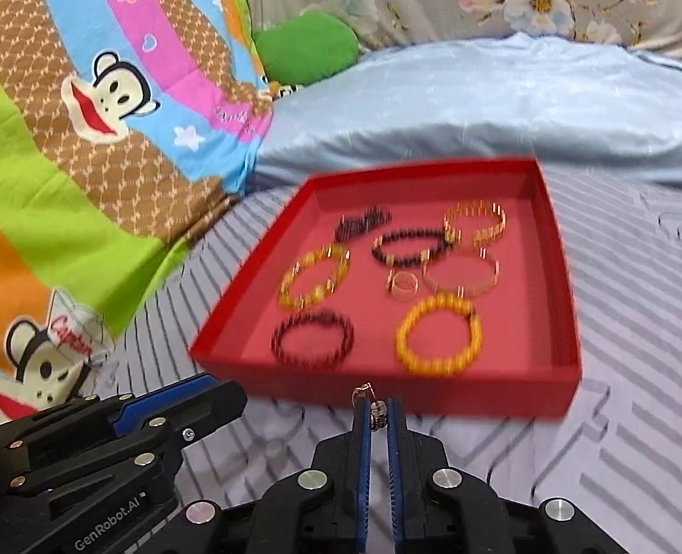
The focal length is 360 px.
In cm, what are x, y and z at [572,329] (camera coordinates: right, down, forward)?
(11.3, 2.3, 15.0)

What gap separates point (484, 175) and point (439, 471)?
303 mm

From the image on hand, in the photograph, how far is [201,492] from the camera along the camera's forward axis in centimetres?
19.8

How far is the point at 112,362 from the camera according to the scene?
33.8 centimetres

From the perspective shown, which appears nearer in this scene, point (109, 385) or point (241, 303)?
point (241, 303)

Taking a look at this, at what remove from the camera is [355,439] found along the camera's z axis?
3.51 inches

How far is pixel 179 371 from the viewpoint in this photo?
29.2 cm

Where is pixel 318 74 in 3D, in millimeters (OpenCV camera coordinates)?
(-81, -620, 981)

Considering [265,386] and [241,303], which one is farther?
[241,303]

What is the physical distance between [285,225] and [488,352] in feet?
0.72

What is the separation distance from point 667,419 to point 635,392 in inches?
1.09

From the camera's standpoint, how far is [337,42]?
988 millimetres

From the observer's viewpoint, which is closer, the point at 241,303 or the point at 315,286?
the point at 241,303

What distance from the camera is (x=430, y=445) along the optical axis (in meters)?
0.09

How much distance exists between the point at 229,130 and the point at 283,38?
568 millimetres

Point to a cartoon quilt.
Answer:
(58, 133)

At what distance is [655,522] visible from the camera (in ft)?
0.30

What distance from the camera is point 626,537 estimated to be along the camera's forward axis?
96 mm
